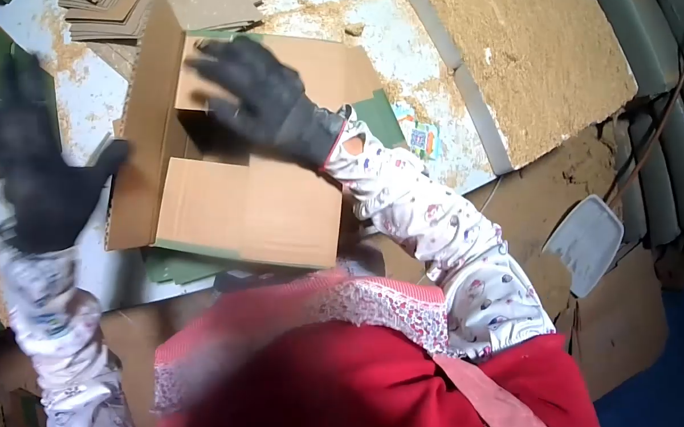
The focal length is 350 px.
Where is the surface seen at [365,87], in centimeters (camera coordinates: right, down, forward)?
(4.5, -20.6, 55.9)

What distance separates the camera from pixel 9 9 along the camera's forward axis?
49.7 centimetres

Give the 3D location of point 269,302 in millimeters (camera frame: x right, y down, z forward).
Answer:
(-64, 84, 315)

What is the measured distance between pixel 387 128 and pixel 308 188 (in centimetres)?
27.2

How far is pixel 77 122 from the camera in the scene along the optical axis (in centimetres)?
55.1

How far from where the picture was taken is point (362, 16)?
674mm

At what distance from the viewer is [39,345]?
0.636 ft

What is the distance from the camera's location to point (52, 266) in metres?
0.175

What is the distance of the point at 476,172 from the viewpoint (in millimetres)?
703

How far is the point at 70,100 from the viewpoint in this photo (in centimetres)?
54.8

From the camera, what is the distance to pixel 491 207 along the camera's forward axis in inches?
64.27

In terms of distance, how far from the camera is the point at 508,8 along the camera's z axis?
2.254ft

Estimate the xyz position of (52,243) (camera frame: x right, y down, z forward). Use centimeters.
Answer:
(-18.6, 2.9, 17.3)
